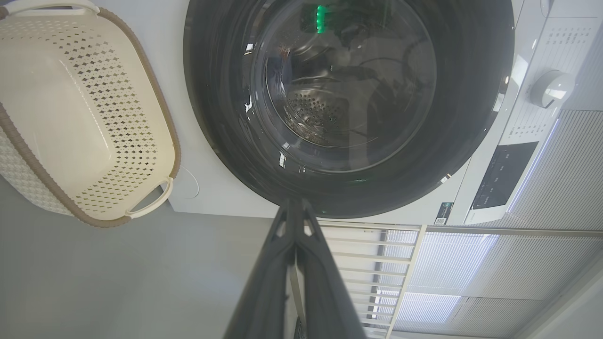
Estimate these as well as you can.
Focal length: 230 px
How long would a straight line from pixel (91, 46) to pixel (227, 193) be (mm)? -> About 347 mm, straight-line.
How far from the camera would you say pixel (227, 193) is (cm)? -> Roughly 51.8 cm from the viewpoint.
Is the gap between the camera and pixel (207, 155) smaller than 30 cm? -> no
